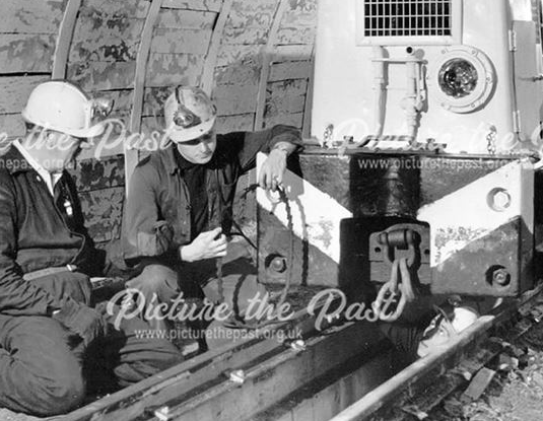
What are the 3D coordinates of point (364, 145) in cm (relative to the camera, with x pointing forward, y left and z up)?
(619, -54, 37)

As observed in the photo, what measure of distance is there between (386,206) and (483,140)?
2.38ft

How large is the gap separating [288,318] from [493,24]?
2115 mm

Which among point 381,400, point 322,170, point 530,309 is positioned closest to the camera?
point 381,400

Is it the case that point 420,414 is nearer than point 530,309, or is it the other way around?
point 420,414

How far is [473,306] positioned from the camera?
6.56 meters

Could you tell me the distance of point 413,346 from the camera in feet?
22.6

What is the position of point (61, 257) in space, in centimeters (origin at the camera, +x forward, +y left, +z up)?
(536, 105, -23)

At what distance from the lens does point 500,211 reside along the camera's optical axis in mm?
5766

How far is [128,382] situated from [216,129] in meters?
4.37

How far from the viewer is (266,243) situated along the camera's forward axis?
6.19 meters

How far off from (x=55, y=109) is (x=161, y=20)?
359 centimetres

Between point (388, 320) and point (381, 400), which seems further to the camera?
point (388, 320)

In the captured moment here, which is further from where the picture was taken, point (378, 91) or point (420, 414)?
point (378, 91)

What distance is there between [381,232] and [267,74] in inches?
190

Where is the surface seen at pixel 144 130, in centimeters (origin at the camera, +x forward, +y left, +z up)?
(880, 104, 66)

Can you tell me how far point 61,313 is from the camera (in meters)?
5.14

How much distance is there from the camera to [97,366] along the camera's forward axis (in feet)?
18.7

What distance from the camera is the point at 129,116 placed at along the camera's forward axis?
857cm

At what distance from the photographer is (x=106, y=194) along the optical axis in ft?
27.5

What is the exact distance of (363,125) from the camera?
6.41 m

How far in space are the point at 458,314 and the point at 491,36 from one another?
5.51 feet

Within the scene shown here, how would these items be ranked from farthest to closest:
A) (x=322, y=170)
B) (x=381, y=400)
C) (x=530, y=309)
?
(x=530, y=309)
(x=322, y=170)
(x=381, y=400)
